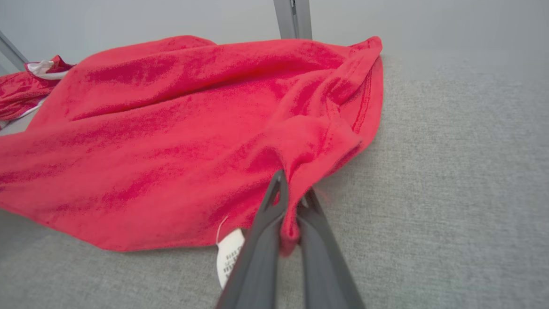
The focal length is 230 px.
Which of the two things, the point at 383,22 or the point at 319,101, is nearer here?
the point at 319,101

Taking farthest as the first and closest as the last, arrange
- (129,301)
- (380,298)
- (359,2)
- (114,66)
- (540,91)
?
1. (359,2)
2. (114,66)
3. (540,91)
4. (129,301)
5. (380,298)

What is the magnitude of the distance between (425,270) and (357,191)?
0.055 meters

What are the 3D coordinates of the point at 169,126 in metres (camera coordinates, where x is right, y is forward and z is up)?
(-0.099, 0.221, 0.026)

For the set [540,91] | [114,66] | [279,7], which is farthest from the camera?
[279,7]

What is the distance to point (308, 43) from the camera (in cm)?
26.2

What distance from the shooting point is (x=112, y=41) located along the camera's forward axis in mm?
699

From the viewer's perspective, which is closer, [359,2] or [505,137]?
[505,137]

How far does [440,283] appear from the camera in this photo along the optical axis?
0.107 metres

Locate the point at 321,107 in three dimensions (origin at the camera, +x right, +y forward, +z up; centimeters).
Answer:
(3.9, 19.2, 3.9)

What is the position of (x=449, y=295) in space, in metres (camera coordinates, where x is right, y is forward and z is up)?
(0.083, 0.103, -0.067)

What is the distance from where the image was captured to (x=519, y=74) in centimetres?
19.8

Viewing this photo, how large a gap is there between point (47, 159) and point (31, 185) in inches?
0.97

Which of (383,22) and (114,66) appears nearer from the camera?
(114,66)

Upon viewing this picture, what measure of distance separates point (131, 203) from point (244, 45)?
0.620 feet

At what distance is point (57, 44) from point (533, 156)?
1.138 m

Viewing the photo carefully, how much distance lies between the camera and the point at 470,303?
0.328 feet

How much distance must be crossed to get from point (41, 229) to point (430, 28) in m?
0.688

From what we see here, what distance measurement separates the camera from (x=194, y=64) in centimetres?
23.9

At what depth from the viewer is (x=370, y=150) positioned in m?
0.167

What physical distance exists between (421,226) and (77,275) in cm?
22.2

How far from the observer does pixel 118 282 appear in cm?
14.4

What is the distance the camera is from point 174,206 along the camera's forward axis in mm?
150
